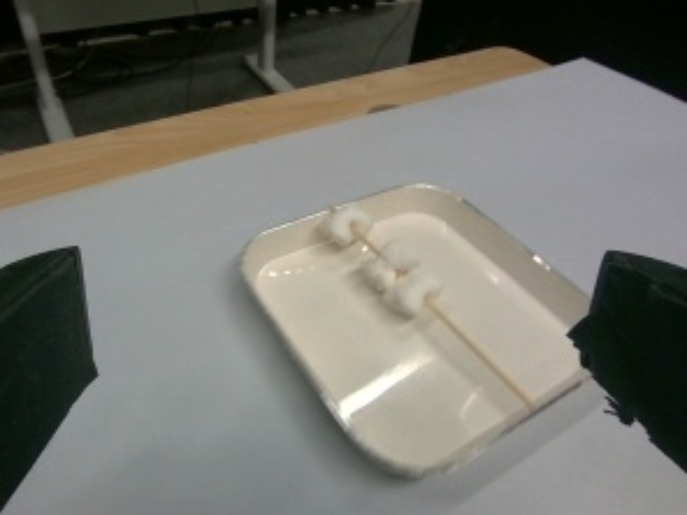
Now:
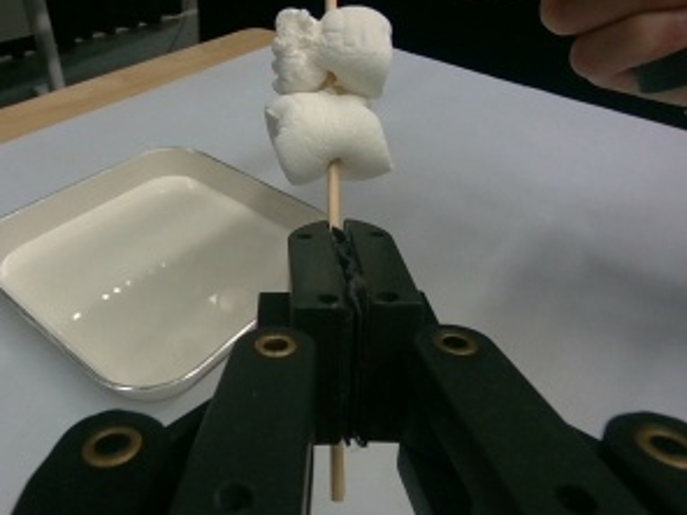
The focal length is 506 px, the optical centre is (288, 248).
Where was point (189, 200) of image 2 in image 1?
[441, 246]
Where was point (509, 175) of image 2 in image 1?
out of view
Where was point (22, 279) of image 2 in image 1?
[277, 297]
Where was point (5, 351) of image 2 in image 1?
[259, 369]
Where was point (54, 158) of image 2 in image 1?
[307, 167]
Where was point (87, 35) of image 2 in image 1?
[301, 11]
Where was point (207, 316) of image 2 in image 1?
[457, 392]
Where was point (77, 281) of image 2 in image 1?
[327, 312]
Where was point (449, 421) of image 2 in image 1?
on the gripper
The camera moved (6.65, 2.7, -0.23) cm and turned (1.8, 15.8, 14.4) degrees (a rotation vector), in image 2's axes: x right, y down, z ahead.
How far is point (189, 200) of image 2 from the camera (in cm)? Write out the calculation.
Same point in image 1: (441, 246)
Lens distortion: small
Without the rotation = (441, 246) rotated by (-1.8, -15.8, -14.4) degrees = (295, 242)
Shift in x = 295 - 189 = 106 px
Pixels from centre = 295 - 288 = 7 px
Depth = (focal length · move right - pixels from centre · move ahead) / shift = (506 · 6.65 - 7 · (-0.23)) / 106 = (3364.9 - (-1.61)) / 106 = 3366.51 / 106 = 31.8 cm
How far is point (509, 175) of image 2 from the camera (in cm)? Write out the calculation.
Same point in image 1: out of view, so can't triangulate
Depth ≈ 36.5 cm
